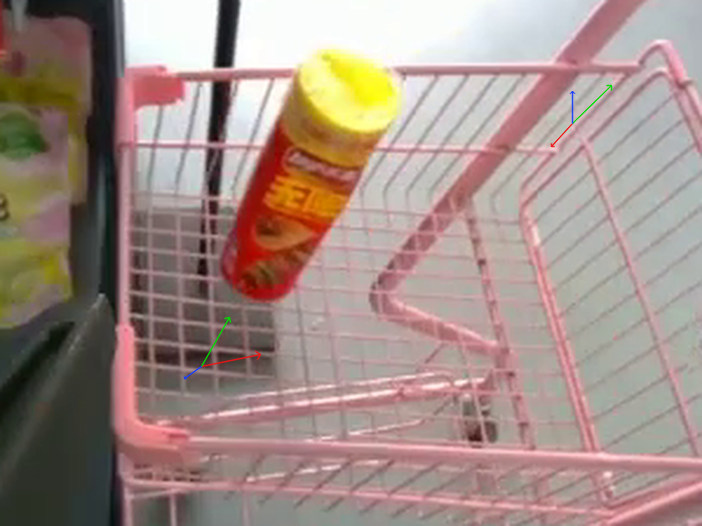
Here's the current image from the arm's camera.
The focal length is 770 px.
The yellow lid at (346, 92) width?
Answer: 6.5 cm.
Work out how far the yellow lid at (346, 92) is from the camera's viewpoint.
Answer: 47.7 cm.
